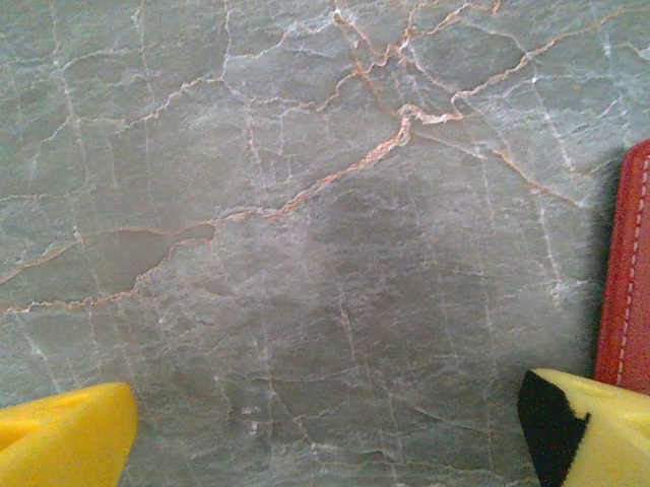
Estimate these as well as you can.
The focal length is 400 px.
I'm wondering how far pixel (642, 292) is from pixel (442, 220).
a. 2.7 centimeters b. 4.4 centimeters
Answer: b
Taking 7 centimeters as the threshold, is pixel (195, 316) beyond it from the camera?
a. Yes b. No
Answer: a
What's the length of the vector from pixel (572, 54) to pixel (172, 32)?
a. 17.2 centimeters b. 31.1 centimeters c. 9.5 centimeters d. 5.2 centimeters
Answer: c
